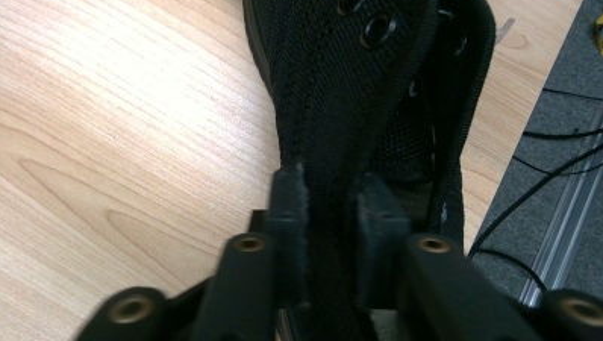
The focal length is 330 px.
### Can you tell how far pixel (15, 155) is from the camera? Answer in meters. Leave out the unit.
0.160

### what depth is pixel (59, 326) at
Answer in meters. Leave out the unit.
0.153

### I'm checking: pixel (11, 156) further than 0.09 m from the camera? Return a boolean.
true

